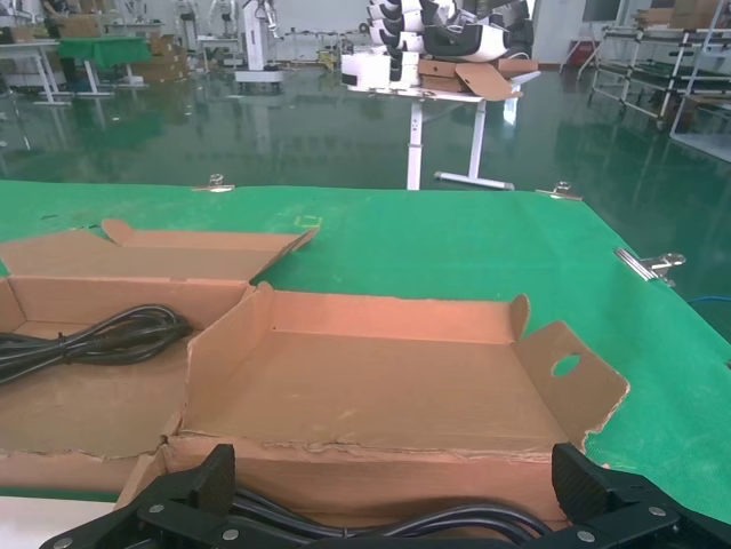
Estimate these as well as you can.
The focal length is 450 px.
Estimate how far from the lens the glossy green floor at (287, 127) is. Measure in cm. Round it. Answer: around 372 cm
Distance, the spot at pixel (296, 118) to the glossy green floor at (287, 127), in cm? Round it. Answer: around 28 cm
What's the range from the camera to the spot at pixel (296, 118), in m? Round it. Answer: around 3.95 m
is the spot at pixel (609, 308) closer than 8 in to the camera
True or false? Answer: false
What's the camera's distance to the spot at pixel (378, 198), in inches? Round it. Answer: around 28 in
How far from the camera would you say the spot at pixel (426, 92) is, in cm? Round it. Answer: around 163 cm
